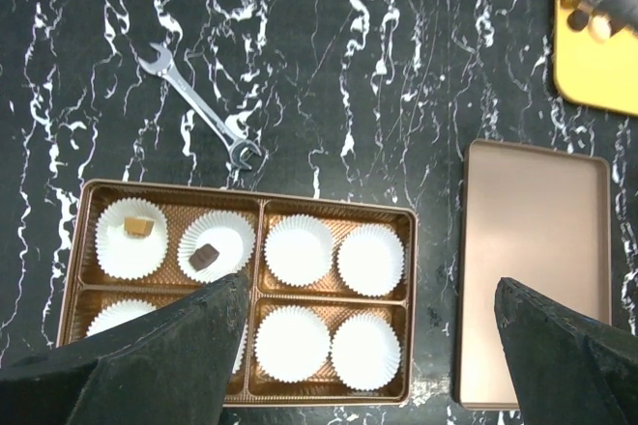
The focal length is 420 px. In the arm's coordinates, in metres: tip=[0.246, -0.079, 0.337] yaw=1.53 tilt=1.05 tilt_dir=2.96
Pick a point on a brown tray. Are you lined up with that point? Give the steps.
Brown tray: pixel (411, 291)
Where the gripper would land if it went straight down: (309, 296)
Error right in the picture ≈ 0.103 m
Error up in the picture ≈ 0.006 m
Picture right, in the arm's axes = (cos(yaw), sin(yaw)) = (cos(1.53), sin(1.53)) = (0.041, 0.999)
Picture up, in the arm's axes = (-sin(yaw), cos(yaw)) = (-0.999, 0.041)
Move = error right × picture right + error up × picture up = 0.103 × (0.041, 0.999) + 0.006 × (-0.999, 0.041) = (-0.002, 0.103) m
Target = tip + move = (0.246, -0.079) + (-0.002, 0.103) = (0.244, 0.024) m
Length of the move = √((-0.002)² + 0.103²) = 0.103 m
Lined up (within 0.02 m)? 0.103 ≥ 0.02, so no
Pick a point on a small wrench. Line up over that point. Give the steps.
Small wrench: pixel (201, 108)
Where the gripper would land if it went straight down: (309, 296)
Error right in the picture ≈ -0.121 m
Error up in the picture ≈ 0.206 m
Picture right, in the arm's axes = (cos(yaw), sin(yaw)) = (cos(1.53), sin(1.53)) = (0.041, 0.999)
Picture up, in the arm's axes = (-sin(yaw), cos(yaw)) = (-0.999, 0.041)
Move = error right × picture right + error up × picture up = -0.121 × (0.041, 0.999) + 0.206 × (-0.999, 0.041) = (-0.211, -0.112) m
Target = tip + move = (0.246, -0.079) + (-0.211, -0.112) = (0.035, -0.191) m
Length of the move = √((-0.211)² + (-0.112)²) = 0.239 m
Lined up before the move (within 0.02 m)? 0.239 ≥ 0.02, so no
